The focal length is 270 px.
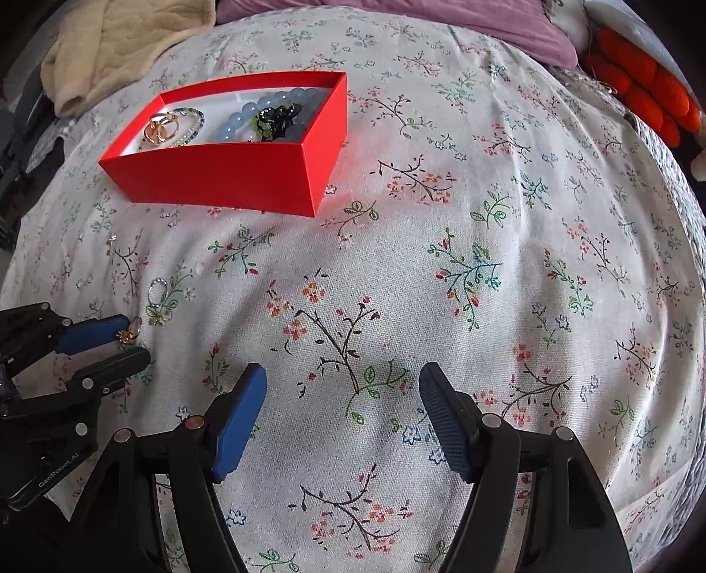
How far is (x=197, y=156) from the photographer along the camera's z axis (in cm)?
12.1

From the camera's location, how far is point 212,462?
2.36 inches

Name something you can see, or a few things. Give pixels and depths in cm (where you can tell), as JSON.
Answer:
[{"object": "orange plush toy", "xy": [639, 83]}, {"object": "box", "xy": [230, 146], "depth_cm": 11.3}, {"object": "beige blanket", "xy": [110, 48]}]

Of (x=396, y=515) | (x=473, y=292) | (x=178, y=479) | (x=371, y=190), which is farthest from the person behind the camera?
(x=371, y=190)

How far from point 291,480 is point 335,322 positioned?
0.266ft

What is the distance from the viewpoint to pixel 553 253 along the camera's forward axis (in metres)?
0.14

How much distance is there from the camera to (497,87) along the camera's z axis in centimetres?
20.2

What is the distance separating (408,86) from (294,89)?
0.14 metres

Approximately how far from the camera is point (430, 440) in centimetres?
11.0

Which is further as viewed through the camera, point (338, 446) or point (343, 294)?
point (343, 294)

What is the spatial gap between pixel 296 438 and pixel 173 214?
0.17 m

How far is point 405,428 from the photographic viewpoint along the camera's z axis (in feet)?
0.37

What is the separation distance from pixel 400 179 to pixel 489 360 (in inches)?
4.95

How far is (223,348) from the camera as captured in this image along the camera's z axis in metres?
0.13

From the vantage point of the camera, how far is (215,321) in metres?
0.14

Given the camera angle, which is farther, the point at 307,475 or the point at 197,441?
the point at 307,475

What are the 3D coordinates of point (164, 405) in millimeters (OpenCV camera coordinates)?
(-104, 62, 122)

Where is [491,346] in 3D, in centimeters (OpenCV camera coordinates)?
(7.7, 2.6, 12.6)
